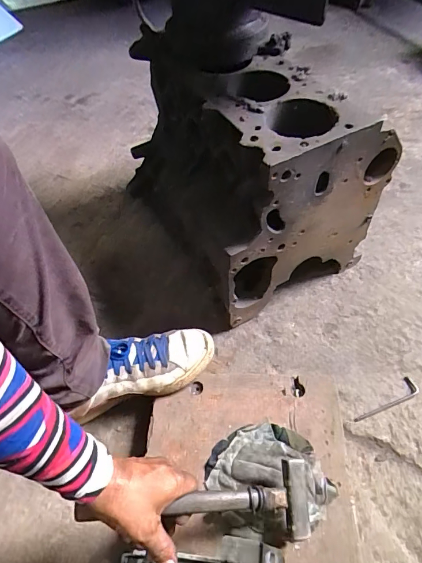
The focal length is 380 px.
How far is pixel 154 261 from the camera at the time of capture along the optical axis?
2.658 feet

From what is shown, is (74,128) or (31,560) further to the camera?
(74,128)

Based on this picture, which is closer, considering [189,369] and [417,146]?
[189,369]

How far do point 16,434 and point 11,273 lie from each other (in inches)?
6.14

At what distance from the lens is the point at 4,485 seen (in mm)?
569

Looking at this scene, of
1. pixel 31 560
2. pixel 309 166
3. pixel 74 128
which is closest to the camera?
pixel 309 166

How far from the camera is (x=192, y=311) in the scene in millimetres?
710

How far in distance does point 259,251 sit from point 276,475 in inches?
11.81

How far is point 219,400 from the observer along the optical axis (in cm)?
57.6

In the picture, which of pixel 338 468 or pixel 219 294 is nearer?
pixel 338 468

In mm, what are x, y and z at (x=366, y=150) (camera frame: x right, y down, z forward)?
(207, -174, 503)

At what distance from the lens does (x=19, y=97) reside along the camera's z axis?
1.413m

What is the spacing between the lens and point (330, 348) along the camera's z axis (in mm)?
646

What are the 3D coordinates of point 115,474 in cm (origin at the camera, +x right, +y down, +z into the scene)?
(-9.3, 18.6, 36.6)

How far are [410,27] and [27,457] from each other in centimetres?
221.9

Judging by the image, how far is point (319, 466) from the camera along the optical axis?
50.5 centimetres

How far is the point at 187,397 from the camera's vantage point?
579mm

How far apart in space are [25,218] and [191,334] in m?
0.305

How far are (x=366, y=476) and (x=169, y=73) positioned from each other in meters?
0.709

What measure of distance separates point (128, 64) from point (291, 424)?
4.139 ft

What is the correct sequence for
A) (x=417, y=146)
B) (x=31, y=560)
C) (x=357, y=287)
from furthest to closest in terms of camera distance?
(x=417, y=146) > (x=357, y=287) > (x=31, y=560)

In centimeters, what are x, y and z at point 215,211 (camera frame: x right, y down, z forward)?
(0.8, -11.6, 63.3)

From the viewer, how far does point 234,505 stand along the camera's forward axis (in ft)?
1.401
